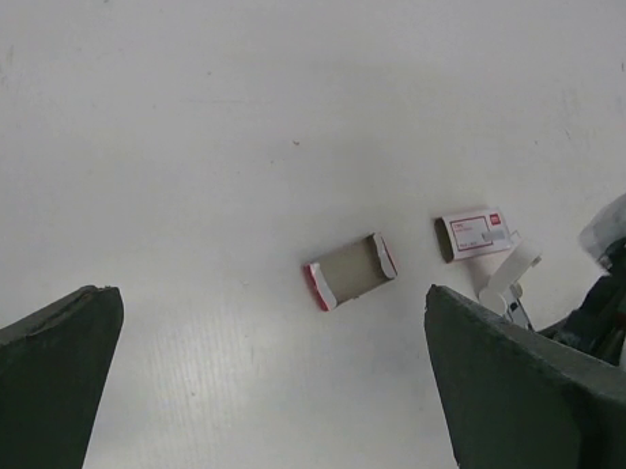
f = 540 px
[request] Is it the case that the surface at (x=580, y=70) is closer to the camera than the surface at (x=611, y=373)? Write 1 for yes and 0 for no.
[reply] 0
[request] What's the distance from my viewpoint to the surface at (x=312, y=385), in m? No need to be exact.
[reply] Around 0.39m
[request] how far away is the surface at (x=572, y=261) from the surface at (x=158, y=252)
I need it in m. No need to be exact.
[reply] Around 0.40m
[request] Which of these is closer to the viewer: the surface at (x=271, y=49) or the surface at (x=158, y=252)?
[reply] The surface at (x=158, y=252)
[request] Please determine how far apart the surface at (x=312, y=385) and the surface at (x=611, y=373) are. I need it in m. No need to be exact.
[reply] Around 0.31m
